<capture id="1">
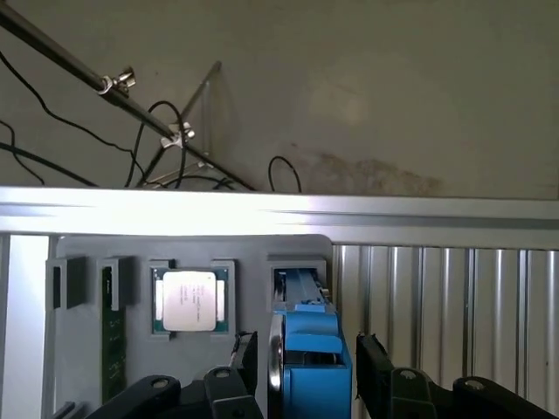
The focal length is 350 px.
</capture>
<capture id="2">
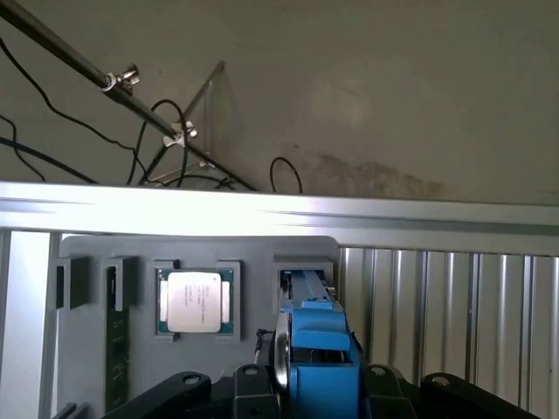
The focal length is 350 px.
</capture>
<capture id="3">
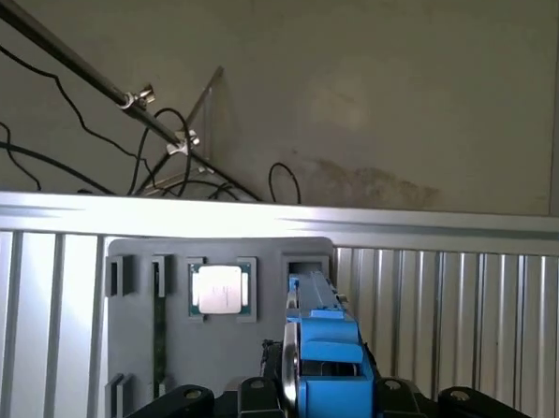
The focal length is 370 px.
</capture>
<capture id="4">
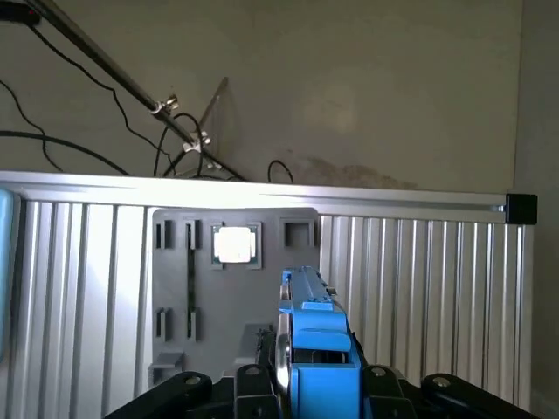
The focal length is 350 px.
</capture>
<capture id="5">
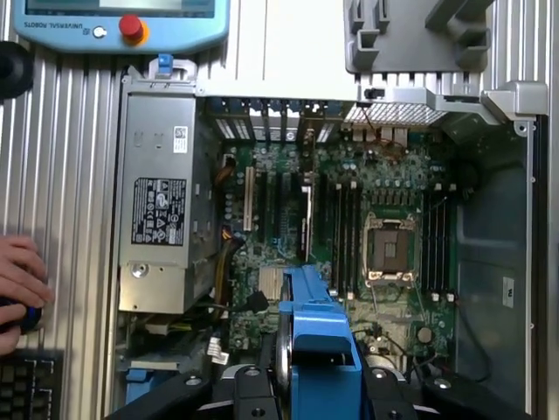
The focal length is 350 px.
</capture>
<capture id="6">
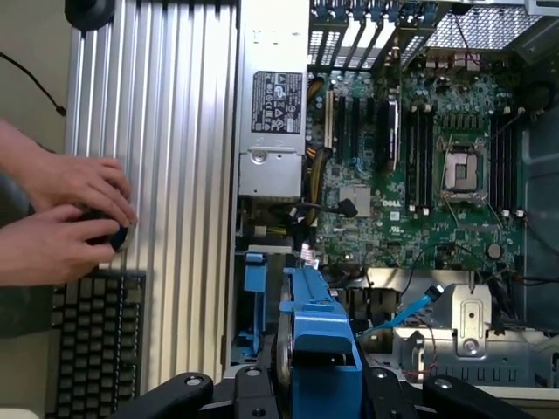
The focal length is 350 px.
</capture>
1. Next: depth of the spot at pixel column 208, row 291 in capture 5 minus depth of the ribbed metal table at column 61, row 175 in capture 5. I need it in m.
-0.079
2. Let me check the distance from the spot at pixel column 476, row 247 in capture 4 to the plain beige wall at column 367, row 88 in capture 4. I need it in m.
1.013
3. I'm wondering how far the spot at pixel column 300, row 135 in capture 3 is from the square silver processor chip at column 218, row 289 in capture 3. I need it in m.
0.940
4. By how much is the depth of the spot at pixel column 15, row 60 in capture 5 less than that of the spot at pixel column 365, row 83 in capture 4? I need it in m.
0.810
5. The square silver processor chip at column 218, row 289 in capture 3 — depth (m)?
0.324
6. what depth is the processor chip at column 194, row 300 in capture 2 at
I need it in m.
0.237
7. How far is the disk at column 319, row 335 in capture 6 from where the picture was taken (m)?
0.100
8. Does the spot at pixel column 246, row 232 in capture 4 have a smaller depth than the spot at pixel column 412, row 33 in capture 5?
yes
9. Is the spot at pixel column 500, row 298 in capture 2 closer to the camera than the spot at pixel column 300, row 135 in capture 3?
yes
